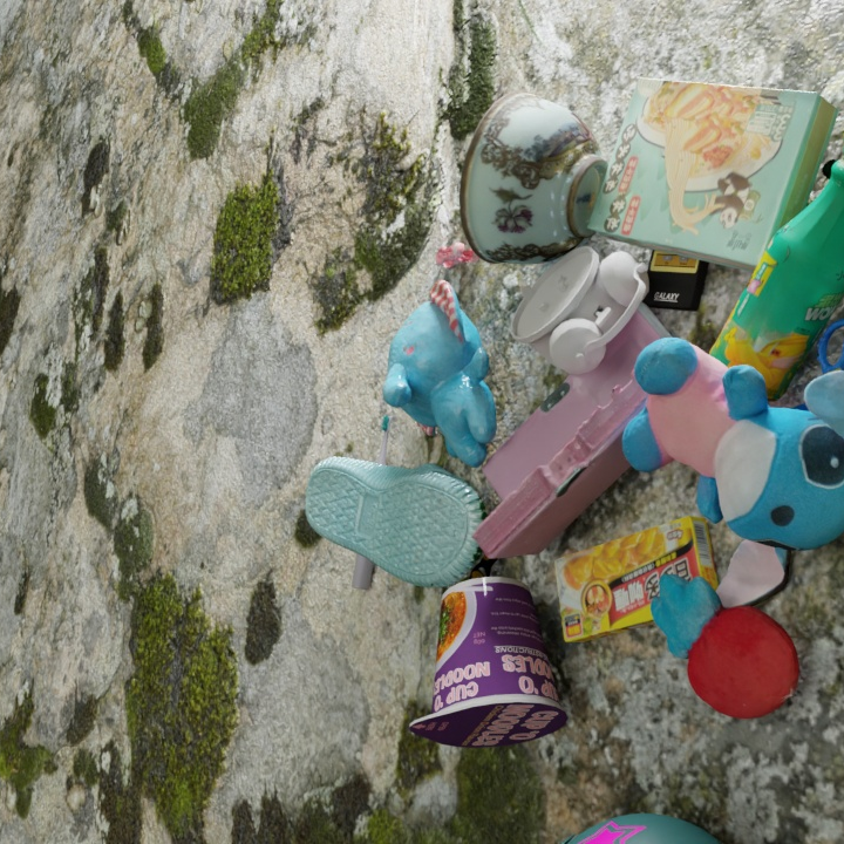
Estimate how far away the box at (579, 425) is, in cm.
93.6
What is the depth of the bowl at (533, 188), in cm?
98.4
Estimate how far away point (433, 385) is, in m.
0.997
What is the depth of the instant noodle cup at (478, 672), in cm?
95.0
